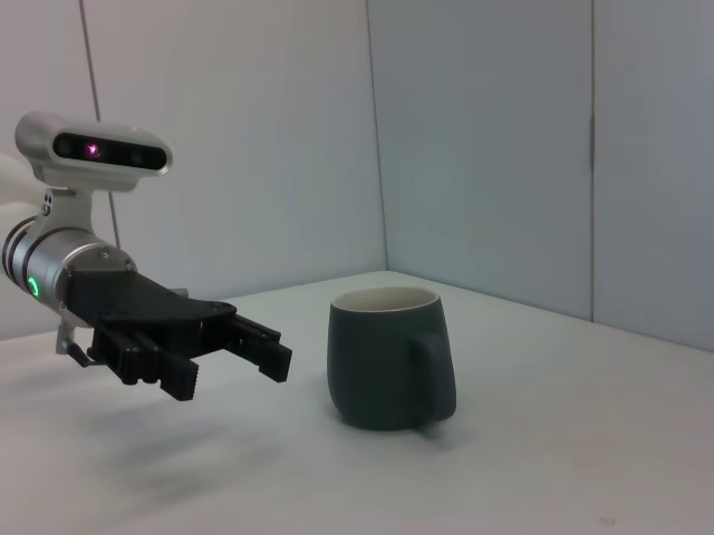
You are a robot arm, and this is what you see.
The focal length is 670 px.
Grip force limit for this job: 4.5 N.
Depth check: is point (165, 317) in front of the grey cup at (388, 357) from the camera's point of view?
=> Yes.
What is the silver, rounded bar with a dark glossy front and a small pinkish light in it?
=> It looks like a camera mounted on the robot arm.
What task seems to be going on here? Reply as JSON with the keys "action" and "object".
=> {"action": "reach for or pick up", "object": "mug"}
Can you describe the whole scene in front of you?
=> A dark grey-green mug with a handle stands on a white surface with pale panels behind it. To its left is a robot arm with a black two-fingered gripper and a camera mounted on top. Nothing else is on the surface near them.
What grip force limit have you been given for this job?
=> 4.5 N
Can you measure point (134, 372) to the grey cup at (388, 357) in cm? Reply in plain English.
=> About 17.5 centimeters, straight-line.
